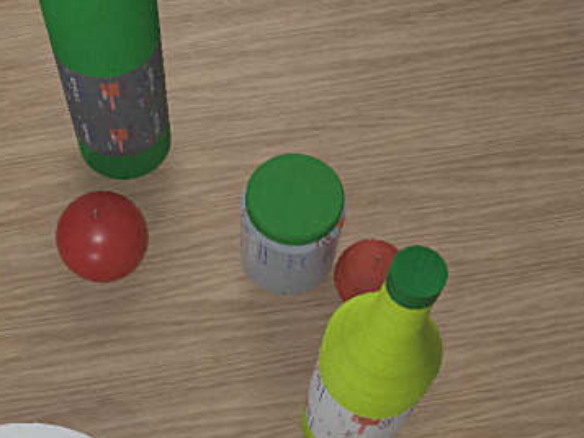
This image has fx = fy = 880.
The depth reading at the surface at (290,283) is 753 mm.
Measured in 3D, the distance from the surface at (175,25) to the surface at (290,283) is 322 mm.
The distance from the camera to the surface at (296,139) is 858 mm.
